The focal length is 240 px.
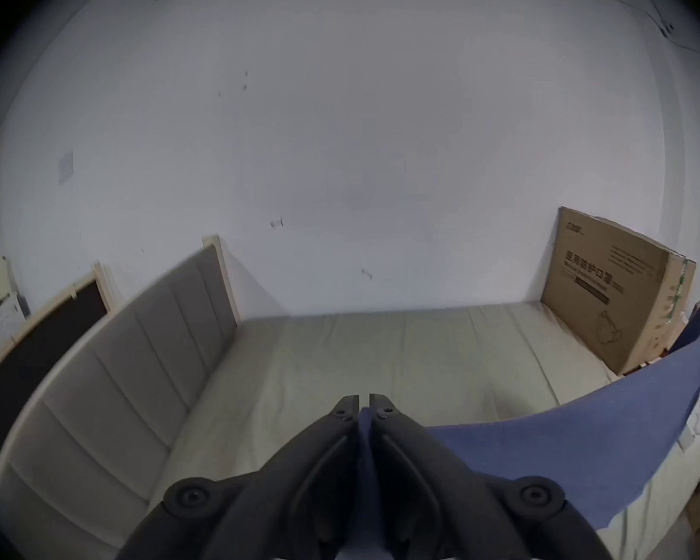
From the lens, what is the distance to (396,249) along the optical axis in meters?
0.936

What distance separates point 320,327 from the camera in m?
0.948

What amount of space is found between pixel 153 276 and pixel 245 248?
585 millimetres

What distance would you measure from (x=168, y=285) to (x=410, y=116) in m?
0.953

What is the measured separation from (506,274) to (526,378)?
535mm

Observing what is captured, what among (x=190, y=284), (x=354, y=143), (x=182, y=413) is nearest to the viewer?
(x=182, y=413)

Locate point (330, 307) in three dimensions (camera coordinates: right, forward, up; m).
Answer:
(-0.083, 1.037, -0.115)

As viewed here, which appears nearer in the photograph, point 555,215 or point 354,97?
point 354,97

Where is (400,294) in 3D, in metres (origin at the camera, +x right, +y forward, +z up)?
(0.211, 1.013, -0.059)

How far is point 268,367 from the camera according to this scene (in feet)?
2.440

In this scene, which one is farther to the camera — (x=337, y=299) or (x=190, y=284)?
(x=337, y=299)

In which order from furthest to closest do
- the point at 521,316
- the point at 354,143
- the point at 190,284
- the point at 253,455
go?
1. the point at 521,316
2. the point at 354,143
3. the point at 190,284
4. the point at 253,455

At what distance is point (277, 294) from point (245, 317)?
21.4 centimetres

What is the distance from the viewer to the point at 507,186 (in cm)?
81.5

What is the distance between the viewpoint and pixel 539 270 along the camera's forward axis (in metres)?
0.956

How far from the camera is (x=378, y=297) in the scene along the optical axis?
40.12 inches

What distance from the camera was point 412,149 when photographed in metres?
0.783

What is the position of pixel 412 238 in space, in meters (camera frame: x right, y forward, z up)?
(0.240, 0.920, 0.162)

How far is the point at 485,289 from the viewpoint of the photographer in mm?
1002

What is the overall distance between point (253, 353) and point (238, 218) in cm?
52.3

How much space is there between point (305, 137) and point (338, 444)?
0.912m

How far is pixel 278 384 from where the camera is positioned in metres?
0.672

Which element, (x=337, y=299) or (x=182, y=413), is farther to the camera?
(x=337, y=299)
